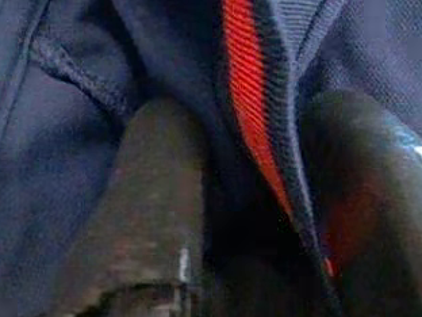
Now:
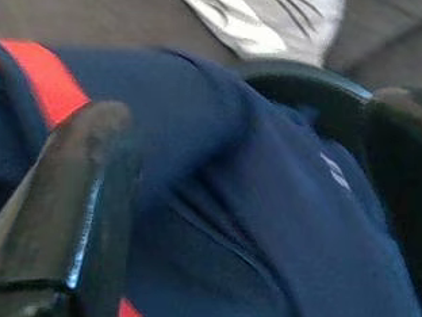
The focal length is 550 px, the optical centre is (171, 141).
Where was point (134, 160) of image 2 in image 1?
moved
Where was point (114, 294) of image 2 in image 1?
on the gripper
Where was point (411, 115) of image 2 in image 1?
on the gripper
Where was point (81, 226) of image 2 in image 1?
on the gripper
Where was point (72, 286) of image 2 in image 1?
on the gripper
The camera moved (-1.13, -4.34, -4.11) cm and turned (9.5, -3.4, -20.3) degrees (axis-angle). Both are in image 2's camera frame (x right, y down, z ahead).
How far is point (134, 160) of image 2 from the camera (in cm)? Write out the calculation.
In image 1: it moved, so can't triangulate
Estimated depth ≈ 9.3 cm
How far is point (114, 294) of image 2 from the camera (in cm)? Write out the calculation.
In image 1: it moves with the camera, so can't triangulate
Estimated depth ≈ 7.3 cm
